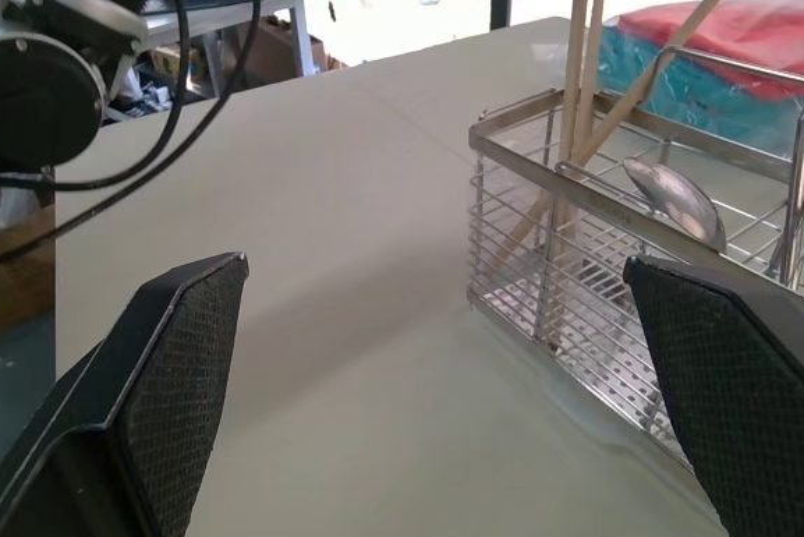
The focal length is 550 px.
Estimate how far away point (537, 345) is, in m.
0.348
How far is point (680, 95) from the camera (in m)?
0.516
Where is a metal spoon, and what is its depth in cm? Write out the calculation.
Position in the image: (673, 197)
Endpoints: (625, 159), (725, 234)
Apparent size = √((725 - 625)² + (234 - 159)²) = 125 px
True size ≈ 4.7 cm
Depth = focal length · true size / apparent size = 550 · 4.7 / 125 = 20.7 cm
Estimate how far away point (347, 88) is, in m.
0.739
